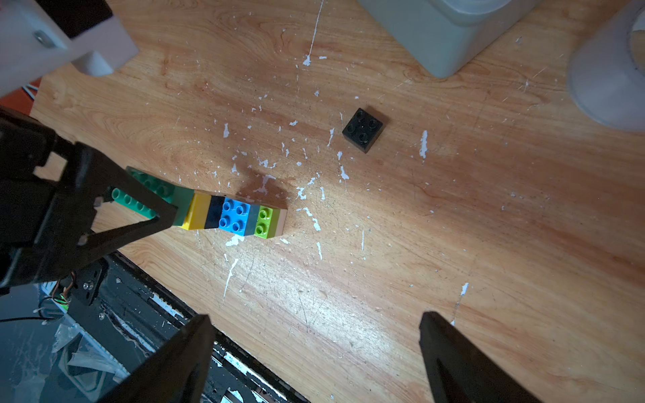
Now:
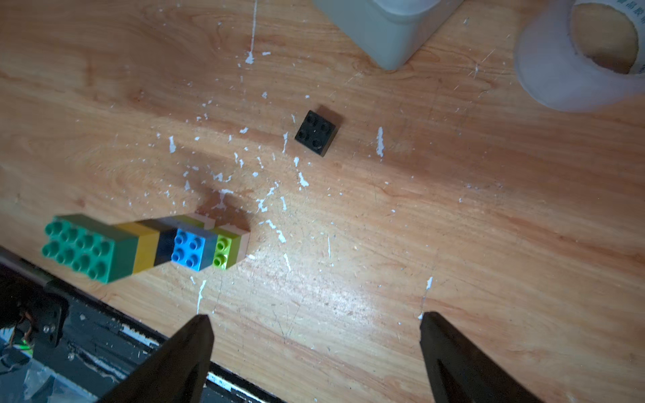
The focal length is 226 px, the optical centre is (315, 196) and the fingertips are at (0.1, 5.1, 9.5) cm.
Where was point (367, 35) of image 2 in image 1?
[424, 42]
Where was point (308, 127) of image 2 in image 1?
[356, 122]
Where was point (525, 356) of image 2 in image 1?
[569, 383]
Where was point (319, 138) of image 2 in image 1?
[366, 133]
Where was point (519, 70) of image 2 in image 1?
[572, 87]
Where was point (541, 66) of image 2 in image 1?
[597, 82]
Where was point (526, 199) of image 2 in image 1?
[575, 214]
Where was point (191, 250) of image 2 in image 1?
[238, 215]
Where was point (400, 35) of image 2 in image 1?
[460, 38]
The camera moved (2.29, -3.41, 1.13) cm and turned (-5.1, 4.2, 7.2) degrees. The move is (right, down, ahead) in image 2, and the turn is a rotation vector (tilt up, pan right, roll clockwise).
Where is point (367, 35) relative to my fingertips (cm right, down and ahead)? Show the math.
In image 1: (424, 42)
Lens distortion: small
Without the rotation = (424, 42) rotated by (5.1, -4.2, -7.2) degrees = (389, 4)
Shift in y = 4 - 35 = -31 px
Pixels from centre = 4 - 196 = -192 px
Depth = (focal length * move down - pixels from centre * move ahead) / shift = (226 * (-3.41) - (-192) * 1.13) / (-31) = (-770.66 - (-216.96)) / (-31) = -553.7 / (-31) = 17.9 cm
Right of the camera ≈ 4.1 cm
Down from the camera ≈ -11.9 cm
Offset = (right, down, depth) - fingertips = (4.1, -11.9, 17.9) - (0.1, 5.1, 9.5) = (4.0, -17.0, 8.4) cm
Between the fingers? no
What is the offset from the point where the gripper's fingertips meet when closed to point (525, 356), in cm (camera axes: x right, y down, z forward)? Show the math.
In image 1: (569, 383)
Lens distortion: small
Without the rotation = (569, 383) rotated by (5.1, -4.2, -7.2) degrees = (539, 312)
Shift in y = 312 - 356 = -44 px
Pixels from centre = 312 - 196 = 116 px
Depth = (focal length * move down - pixels from centre * move ahead) / shift = (226 * (-3.41) - 116 * 1.13) / (-44) = (-770.66 - 131.08) / (-44) = -901.74 / (-44) = 20.5 cm
Right of the camera ≈ 19.1 cm
Down from the camera ≈ 13.6 cm
Offset = (right, down, depth) - fingertips = (19.1, 13.6, 20.5) - (0.1, 5.1, 9.5) = (19.0, 8.5, 11.0) cm
Between the fingers? no
